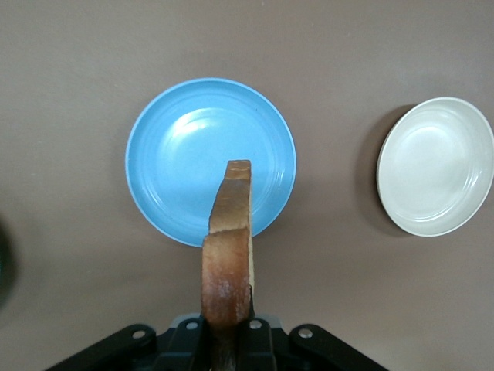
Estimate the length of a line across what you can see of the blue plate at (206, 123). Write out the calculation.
True size ≈ 20.3 cm
Opposite edges: (126, 177), (293, 143)
Size in the image = √((293 − 126)² + (177 − 143)²) = 170 px
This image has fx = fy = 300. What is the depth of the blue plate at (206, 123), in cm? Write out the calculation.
Distance = focal length × true size / size in the image = 300 × 20.3 / 170 = 35.8 cm
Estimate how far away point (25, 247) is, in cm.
35.0
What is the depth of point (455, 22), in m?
0.419
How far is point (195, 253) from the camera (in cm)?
39.5
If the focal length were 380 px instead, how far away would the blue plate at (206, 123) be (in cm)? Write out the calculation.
Distance = focal length × true size / size in the image = 380 × 20.3 / 170 = 45.4 cm
